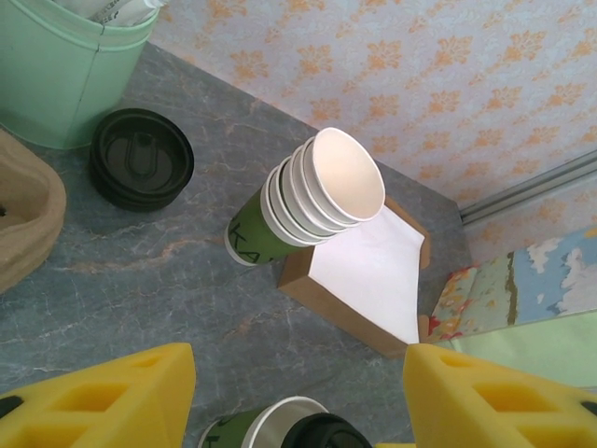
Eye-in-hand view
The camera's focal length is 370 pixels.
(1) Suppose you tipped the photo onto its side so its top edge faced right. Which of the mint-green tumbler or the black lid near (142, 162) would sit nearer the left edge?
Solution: The black lid.
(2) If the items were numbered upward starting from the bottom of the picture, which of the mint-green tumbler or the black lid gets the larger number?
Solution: The mint-green tumbler.
